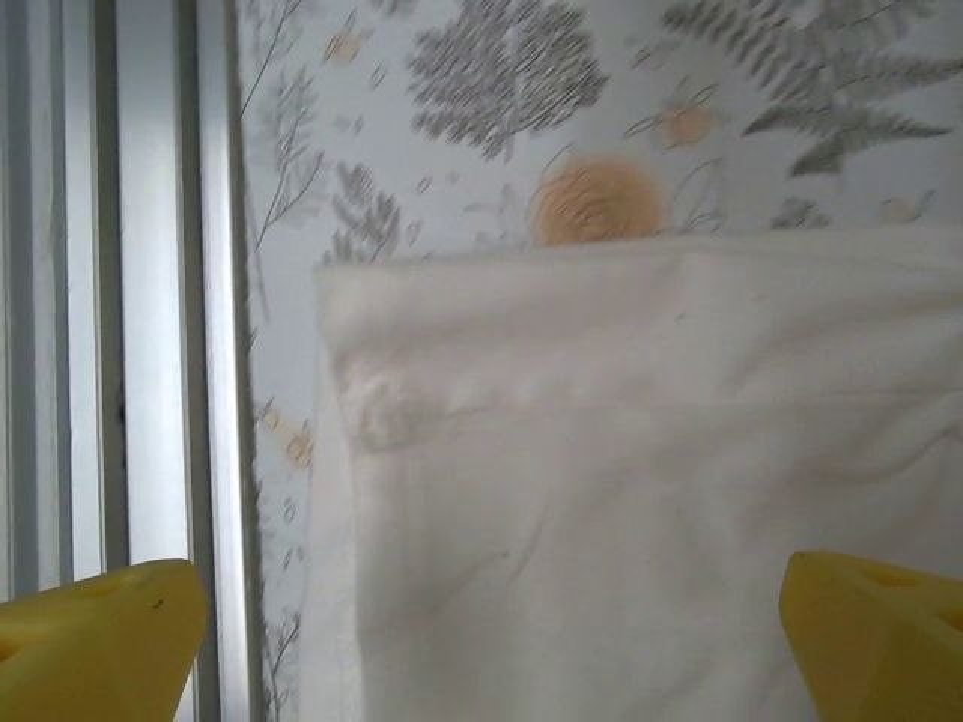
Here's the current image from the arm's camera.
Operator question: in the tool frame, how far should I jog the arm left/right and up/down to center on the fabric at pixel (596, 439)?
Right: 3.3 cm / down: 2.7 cm
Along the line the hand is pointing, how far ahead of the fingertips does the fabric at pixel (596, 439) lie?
Roughly 8.3 cm
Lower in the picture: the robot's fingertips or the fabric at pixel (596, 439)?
The robot's fingertips
